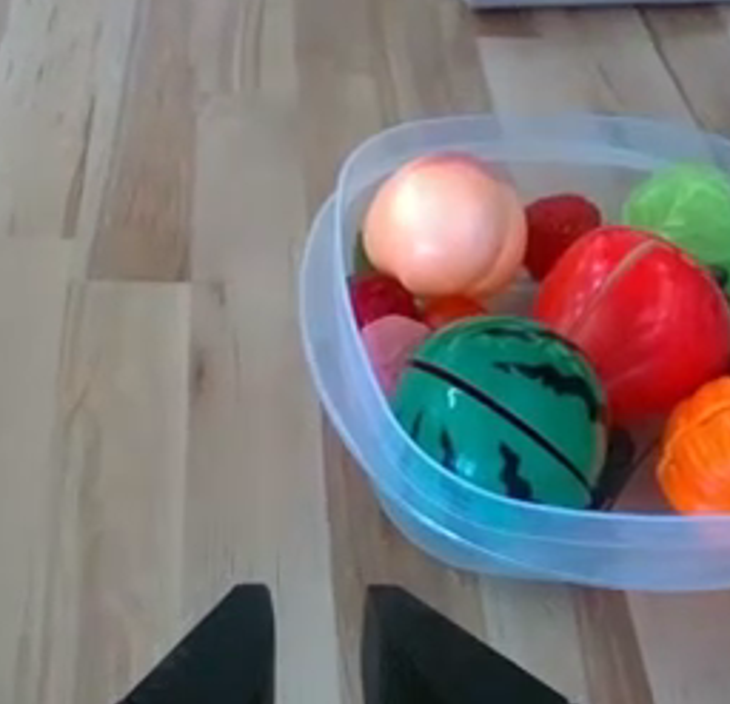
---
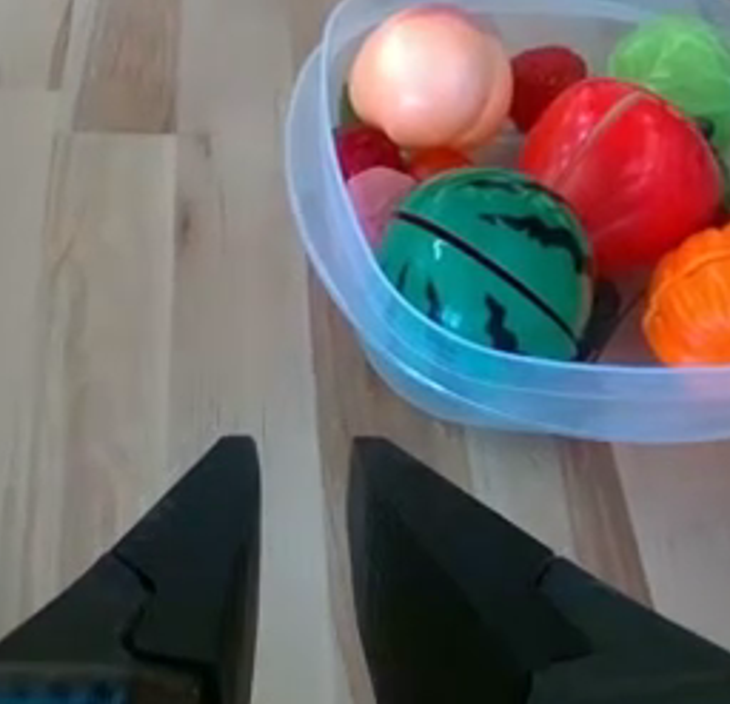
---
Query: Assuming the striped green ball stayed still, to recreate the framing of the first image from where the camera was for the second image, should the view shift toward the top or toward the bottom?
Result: toward the top
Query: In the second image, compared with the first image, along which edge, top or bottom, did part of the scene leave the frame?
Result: top
